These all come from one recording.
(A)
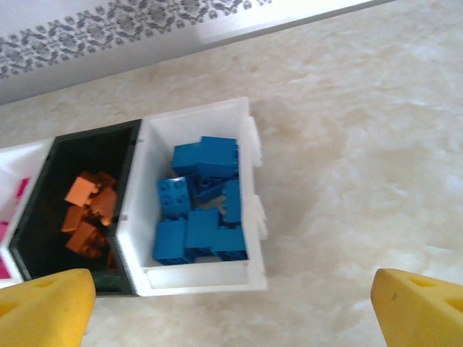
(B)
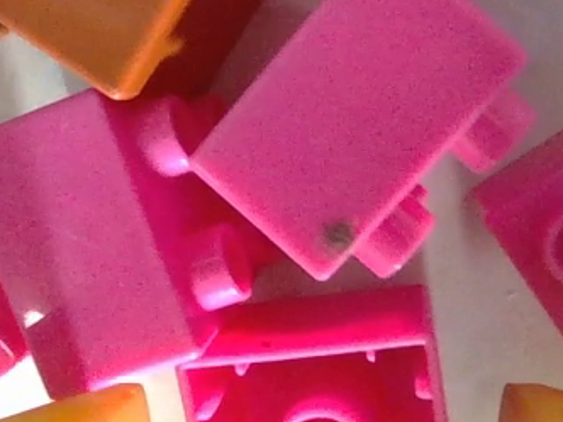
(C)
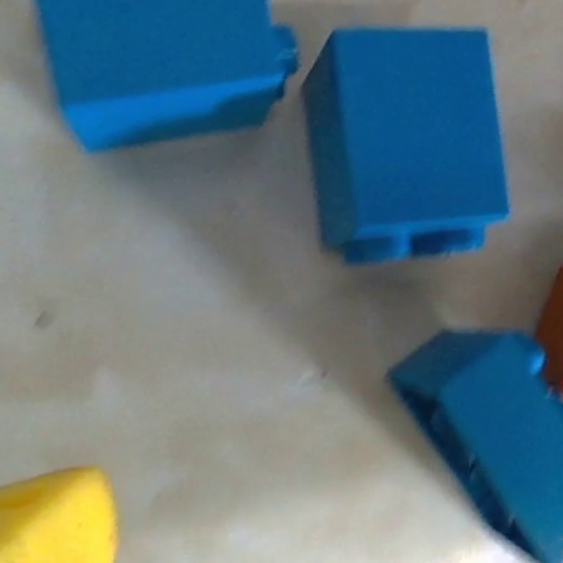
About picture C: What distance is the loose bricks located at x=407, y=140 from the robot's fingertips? Measured at the fingertips, my distance to the loose bricks located at x=407, y=140 is 6.5 centimetres.
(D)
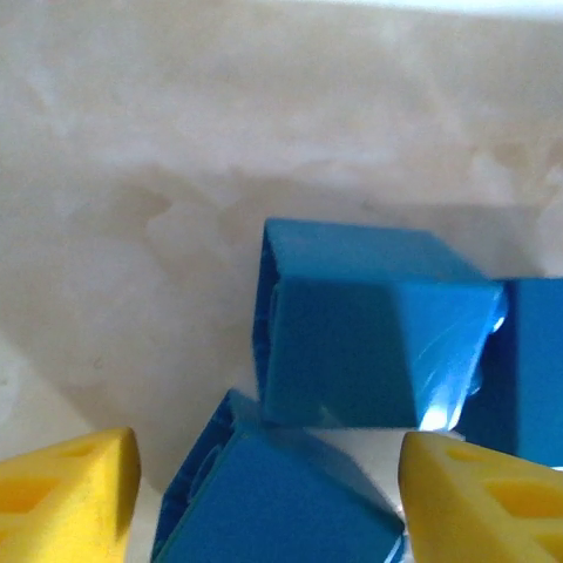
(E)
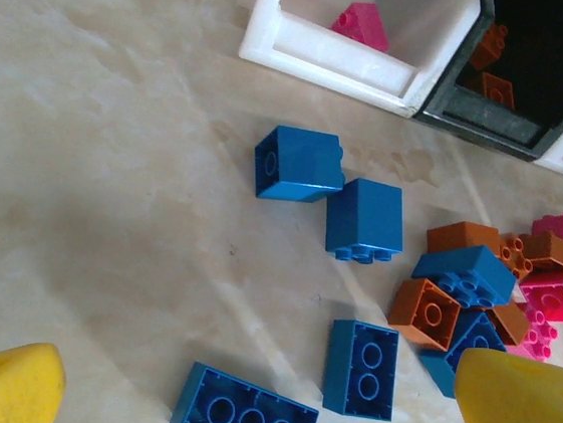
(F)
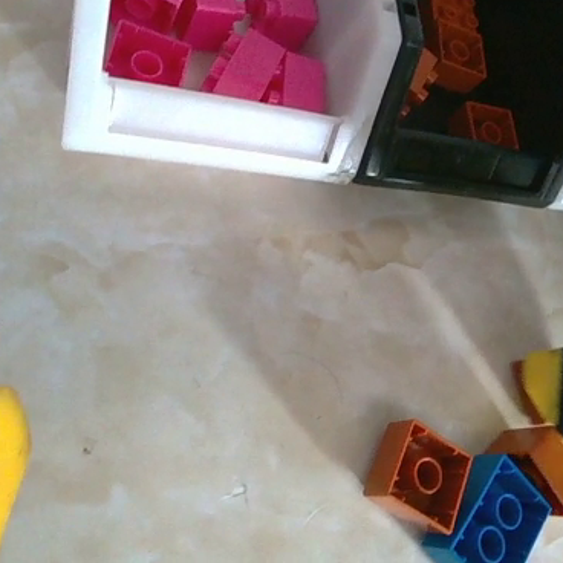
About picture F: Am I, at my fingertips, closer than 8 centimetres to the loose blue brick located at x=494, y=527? no
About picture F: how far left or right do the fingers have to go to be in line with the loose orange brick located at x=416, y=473 The horizontal offset in the image from the tool tip to the loose orange brick located at x=416, y=473 is 3.5 centimetres to the right.
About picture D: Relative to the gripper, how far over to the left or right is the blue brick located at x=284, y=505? Compared with the fingertips, the blue brick located at x=284, y=505 sits off to the side by 0.3 centimetres to the right.
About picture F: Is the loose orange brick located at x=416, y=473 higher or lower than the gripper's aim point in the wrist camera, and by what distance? According to the wrist camera, the loose orange brick located at x=416, y=473 sits relative to the claw's center line at 12.5 centimetres down.
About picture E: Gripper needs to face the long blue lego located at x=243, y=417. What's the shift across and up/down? You point straight at the long blue lego located at x=243, y=417 after moving 0.7 centimetres to the left and 9.1 centimetres down.
